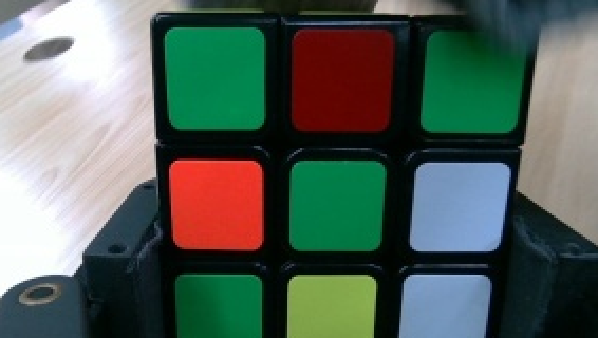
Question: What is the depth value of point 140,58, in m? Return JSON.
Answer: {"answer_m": 0.392}

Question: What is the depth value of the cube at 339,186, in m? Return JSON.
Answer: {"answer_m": 0.080}

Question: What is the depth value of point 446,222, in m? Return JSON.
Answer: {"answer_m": 0.082}

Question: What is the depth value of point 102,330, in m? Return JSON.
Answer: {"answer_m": 0.071}

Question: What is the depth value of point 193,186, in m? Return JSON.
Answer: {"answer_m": 0.080}

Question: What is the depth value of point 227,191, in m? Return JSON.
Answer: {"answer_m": 0.080}

